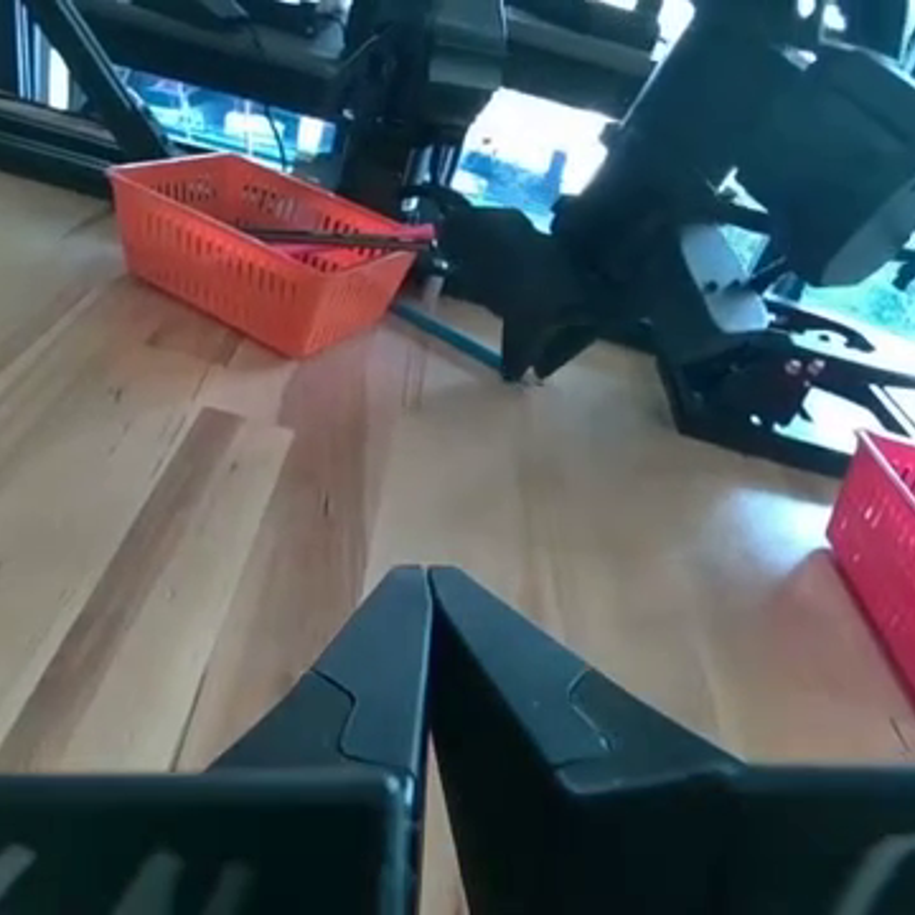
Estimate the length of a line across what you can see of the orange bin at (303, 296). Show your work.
Real size ~ 16.2 cm
Edges: (113, 188), (385, 308)
Size in pixels = sqrt((385 - 113)**2 + (308 - 188)**2) = 297 px
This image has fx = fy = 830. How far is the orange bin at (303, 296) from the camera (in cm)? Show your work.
Depth = focal length * real size / size in pixels = 830 * 16.2 / 297 = 45.3 cm
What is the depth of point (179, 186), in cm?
48.8
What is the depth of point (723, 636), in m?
0.331
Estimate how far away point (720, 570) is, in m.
0.371
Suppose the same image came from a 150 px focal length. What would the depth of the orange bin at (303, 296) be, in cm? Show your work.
Depth = focal length * real size / size in pixels = 150 * 16.2 / 297 = 8.2 cm
